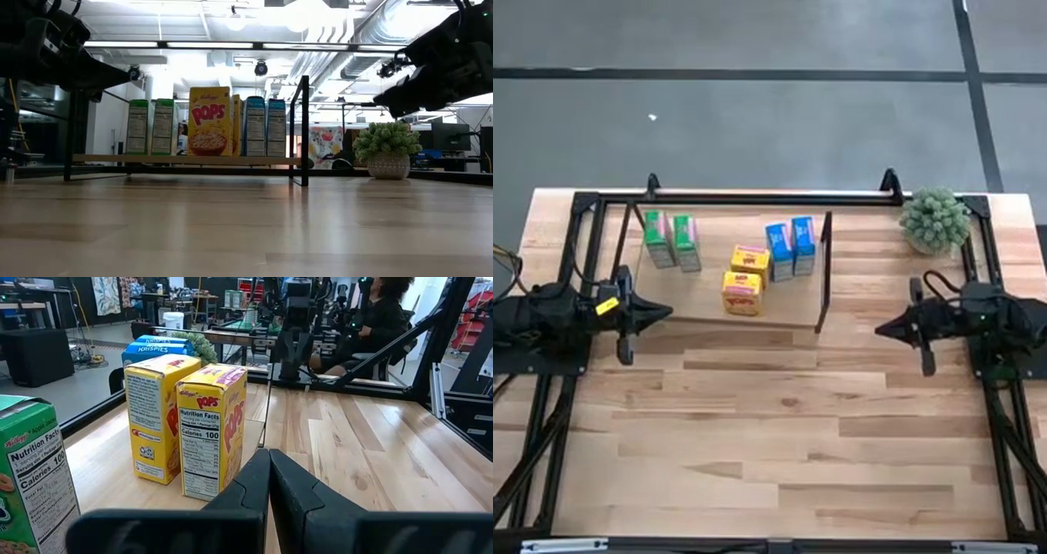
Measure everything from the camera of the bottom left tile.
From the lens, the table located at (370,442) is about 47.7 cm away.
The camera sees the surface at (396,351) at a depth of 66.3 cm.
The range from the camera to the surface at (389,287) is 169.4 cm.
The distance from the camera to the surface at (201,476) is 26.7 cm.
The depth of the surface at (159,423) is 25.6 cm.
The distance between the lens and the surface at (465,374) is 293.3 cm.
